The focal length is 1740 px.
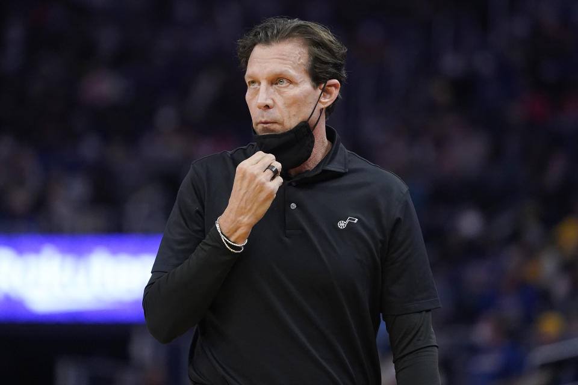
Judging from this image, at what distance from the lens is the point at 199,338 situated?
5246mm

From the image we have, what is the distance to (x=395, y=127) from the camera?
2300cm

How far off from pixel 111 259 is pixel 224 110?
5.74m

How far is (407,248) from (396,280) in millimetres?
105

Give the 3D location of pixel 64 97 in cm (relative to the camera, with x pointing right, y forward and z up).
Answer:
(-309, 2395, 132)

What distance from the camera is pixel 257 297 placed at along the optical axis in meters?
4.98

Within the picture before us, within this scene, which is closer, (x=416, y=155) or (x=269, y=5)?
(x=416, y=155)

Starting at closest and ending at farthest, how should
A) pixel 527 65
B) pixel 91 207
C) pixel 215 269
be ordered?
1. pixel 215 269
2. pixel 91 207
3. pixel 527 65

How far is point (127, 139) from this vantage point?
2256 cm

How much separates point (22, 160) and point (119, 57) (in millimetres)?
4289

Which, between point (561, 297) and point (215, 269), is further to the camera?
point (561, 297)

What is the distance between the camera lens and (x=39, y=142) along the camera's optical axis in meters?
22.6

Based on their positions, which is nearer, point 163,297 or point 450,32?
point 163,297

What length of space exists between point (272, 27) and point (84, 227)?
46.2 feet

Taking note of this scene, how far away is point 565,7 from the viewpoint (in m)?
24.7

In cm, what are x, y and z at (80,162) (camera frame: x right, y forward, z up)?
(-254, 2117, 37)

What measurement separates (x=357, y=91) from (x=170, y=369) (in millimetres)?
6685

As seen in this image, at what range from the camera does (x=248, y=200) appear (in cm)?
470

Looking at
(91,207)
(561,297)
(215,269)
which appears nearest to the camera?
(215,269)

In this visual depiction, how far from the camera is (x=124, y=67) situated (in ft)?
81.8

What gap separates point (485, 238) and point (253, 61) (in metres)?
14.2

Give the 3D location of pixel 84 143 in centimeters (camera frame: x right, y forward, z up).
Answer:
(-261, 2222, 63)

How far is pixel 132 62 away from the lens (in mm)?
25031
